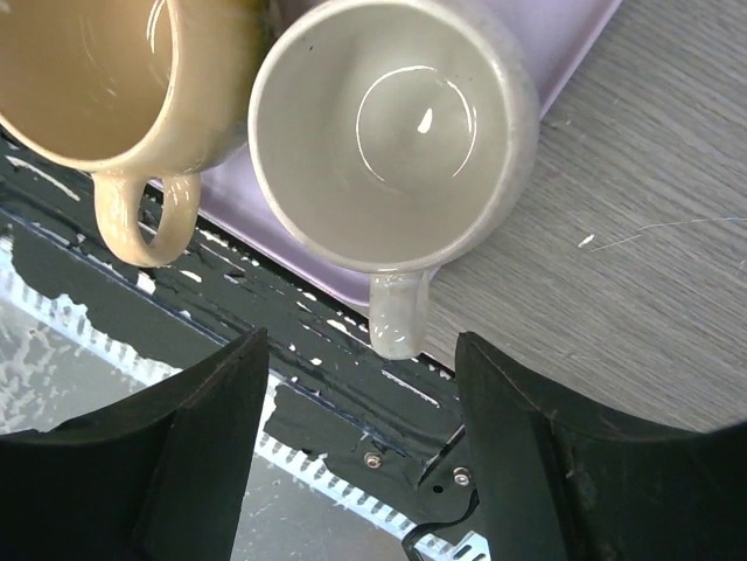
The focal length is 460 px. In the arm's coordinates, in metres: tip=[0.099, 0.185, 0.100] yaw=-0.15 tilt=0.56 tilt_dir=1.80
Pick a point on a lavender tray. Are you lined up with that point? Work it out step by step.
Lavender tray: pixel (556, 32)
Spot straight below the gripper: (370, 322)
Error right in the picture ≈ 0.060 m
Error up in the picture ≈ 0.100 m
Picture right, in the arm's axes = (cos(yaw), sin(yaw)) = (cos(-0.15), sin(-0.15)) = (0.989, -0.149)
Picture up, in the arm's axes = (-sin(yaw), cos(yaw)) = (0.149, 0.989)
Move = error right × picture right + error up × picture up = 0.060 × (0.989, -0.149) + 0.100 × (0.149, 0.989) = (0.074, 0.090) m
Target = tip + move = (0.099, 0.185) + (0.074, 0.090) = (0.173, 0.275) m
Distance to move = √(0.074² + 0.090²) = 0.117 m
Lined up (within 0.02 m)? 0.117 ≥ 0.02, so no
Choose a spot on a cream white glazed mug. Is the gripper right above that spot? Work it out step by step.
Cream white glazed mug: pixel (395, 108)
Spot straight below the gripper: (370, 322)
Error right in the picture ≈ -0.005 m (measured in the arm's xy plane; from this camera angle, the point appears right of the landing spot)
Error up in the picture ≈ 0.072 m
Picture right, in the arm's axes = (cos(yaw), sin(yaw)) = (cos(-0.15), sin(-0.15)) = (0.989, -0.149)
Picture up, in the arm's axes = (-sin(yaw), cos(yaw)) = (0.149, 0.989)
Move = error right × picture right + error up × picture up = -0.005 × (0.989, -0.149) + 0.072 × (0.149, 0.989) = (0.006, 0.072) m
Target = tip + move = (0.099, 0.185) + (0.006, 0.072) = (0.105, 0.257) m
Distance to move = √(0.006² + 0.072²) = 0.072 m
Lined up (within 0.02 m)? 0.072 ≥ 0.02, so no
